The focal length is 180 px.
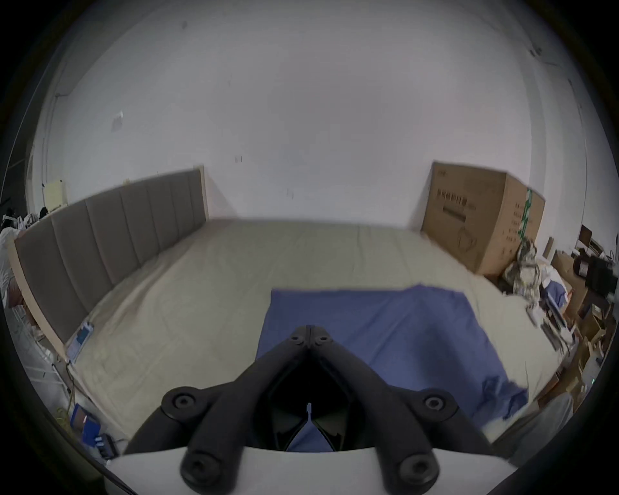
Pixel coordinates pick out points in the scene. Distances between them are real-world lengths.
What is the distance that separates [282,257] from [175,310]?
42.2 cm

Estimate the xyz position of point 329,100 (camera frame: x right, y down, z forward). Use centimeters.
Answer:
(11.1, -85.2, 82.5)

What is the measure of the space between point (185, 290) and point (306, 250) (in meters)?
0.48

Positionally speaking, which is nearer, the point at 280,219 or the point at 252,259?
the point at 252,259

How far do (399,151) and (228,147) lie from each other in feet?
3.47

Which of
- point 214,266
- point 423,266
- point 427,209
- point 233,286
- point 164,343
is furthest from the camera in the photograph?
point 427,209

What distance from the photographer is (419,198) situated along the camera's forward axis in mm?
1060

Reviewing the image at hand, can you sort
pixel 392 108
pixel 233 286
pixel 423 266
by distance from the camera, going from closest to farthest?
pixel 233 286
pixel 423 266
pixel 392 108

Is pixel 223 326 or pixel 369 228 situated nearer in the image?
pixel 223 326

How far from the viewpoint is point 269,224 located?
1.03 meters

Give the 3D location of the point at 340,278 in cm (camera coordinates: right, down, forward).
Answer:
(9.9, 9.9, 58.6)

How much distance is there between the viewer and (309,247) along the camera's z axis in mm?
786

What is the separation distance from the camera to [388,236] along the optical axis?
3.117ft

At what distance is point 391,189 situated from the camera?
1049 mm

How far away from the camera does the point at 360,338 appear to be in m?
0.37

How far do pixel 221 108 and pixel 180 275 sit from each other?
102.5 cm

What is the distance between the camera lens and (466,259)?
2.266ft

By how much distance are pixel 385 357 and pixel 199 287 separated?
0.54 m

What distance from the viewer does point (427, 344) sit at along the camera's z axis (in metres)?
0.34

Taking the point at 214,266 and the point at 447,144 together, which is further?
the point at 447,144

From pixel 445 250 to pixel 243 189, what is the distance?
1268 millimetres

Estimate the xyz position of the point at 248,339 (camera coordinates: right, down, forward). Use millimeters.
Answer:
(-137, 202, 358)

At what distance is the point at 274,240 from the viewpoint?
829 millimetres
